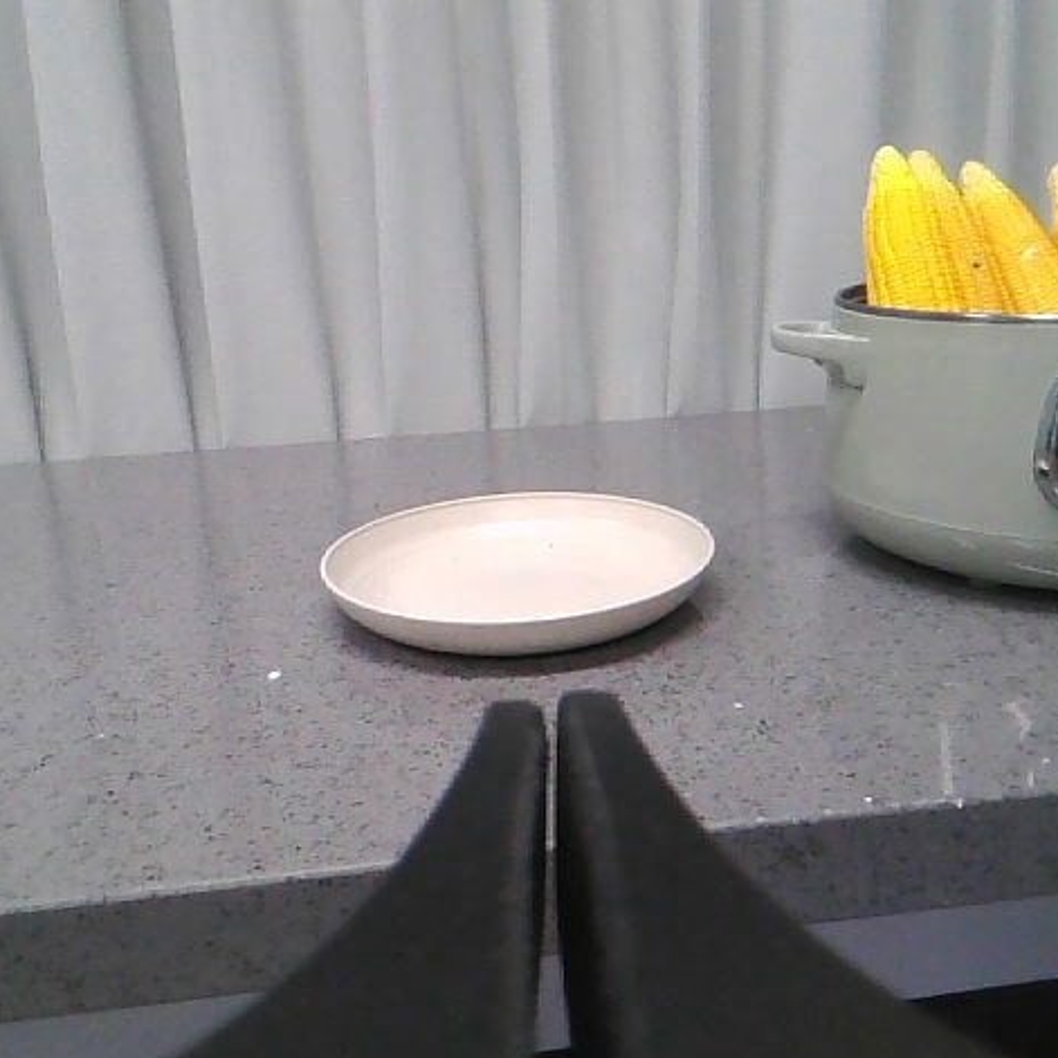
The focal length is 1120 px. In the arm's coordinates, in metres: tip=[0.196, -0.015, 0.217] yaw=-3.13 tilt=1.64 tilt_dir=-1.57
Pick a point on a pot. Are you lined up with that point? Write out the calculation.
Pot: at (1043, 450)
Spot straight below the gripper: below the picture
Error right in the picture ≈ 0.217 m
Error up in the picture ≈ 0.357 m
Picture right, in the arm's axes = (cos(yaw), sin(yaw)) = (cos(-3.13), sin(-3.13)) = (-1.000, -0.012)
Picture up, in the arm's axes = (-sin(yaw), cos(yaw)) = (0.012, -1.000)
Move = error right · picture right + error up · picture up = 0.217 · (-1.000, -0.012) + 0.357 · (0.012, -1.000) = (-0.213, -0.360) m
New position = tip + move = (0.196, -0.015) + (-0.213, -0.360) = (-0.017, -0.375) m
Length of the move = √((-0.213)² + (-0.360)²) = 0.418 m
Lined up (within 0.02 m)? 0.418 ≥ 0.02, so no
